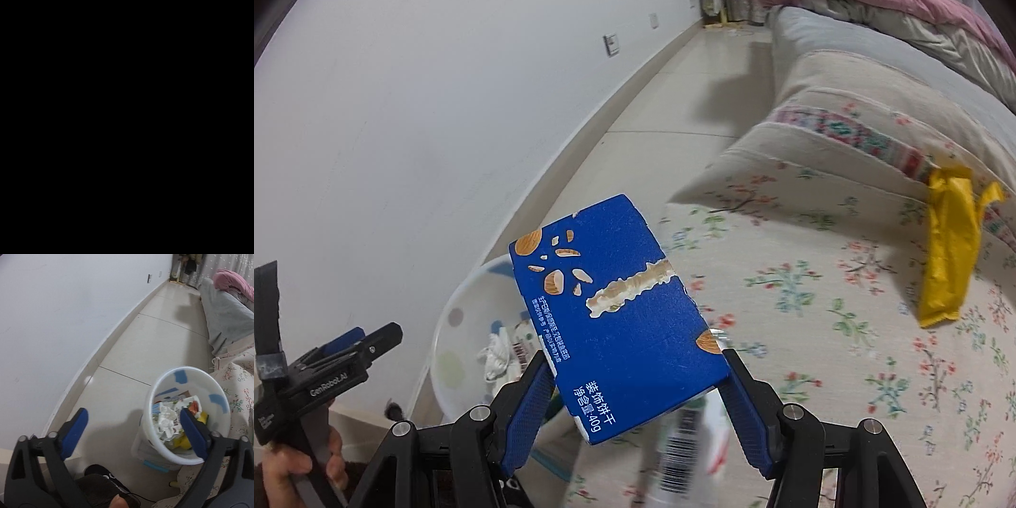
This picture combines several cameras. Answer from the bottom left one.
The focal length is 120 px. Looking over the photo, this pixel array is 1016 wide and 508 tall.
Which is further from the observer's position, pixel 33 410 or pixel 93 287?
pixel 93 287

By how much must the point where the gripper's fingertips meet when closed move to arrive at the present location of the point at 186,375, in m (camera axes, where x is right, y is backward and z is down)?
(0.116, -0.096, -0.041)

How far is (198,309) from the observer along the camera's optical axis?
102.6 cm

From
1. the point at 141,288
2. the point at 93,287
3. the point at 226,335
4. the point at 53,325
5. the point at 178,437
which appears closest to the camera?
the point at 178,437

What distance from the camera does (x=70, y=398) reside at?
0.441m

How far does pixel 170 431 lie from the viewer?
210 mm

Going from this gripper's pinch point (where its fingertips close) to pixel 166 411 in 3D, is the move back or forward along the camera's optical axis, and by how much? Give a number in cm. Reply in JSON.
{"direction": "forward", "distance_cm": 9.4}

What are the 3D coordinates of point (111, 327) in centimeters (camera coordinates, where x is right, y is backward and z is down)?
(-7.9, -57.3, -27.2)

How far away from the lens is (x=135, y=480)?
339 millimetres

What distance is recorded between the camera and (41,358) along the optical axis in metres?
0.258

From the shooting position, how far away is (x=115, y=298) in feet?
1.543

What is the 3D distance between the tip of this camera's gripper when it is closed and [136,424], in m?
0.355

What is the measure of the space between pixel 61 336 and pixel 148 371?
16.32 inches

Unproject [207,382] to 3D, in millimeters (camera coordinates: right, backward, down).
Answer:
(170, -216, 4)

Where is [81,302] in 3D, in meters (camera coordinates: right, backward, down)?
(-0.148, -0.303, -0.246)

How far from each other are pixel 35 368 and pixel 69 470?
406 mm

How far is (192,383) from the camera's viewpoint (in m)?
0.245

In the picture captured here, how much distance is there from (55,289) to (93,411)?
0.452 m

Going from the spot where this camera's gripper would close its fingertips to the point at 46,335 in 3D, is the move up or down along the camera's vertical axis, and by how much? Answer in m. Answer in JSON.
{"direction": "up", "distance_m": 0.145}

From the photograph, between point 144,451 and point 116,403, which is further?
point 116,403

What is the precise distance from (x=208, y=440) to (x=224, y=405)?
19.4 centimetres

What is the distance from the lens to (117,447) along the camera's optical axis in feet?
1.342

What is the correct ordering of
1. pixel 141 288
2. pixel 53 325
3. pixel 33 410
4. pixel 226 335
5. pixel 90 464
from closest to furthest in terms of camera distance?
pixel 53 325, pixel 33 410, pixel 90 464, pixel 226 335, pixel 141 288

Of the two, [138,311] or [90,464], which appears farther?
[138,311]

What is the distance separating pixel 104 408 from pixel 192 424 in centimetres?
43.6

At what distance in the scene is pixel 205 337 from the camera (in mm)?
751

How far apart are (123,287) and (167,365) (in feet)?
1.557
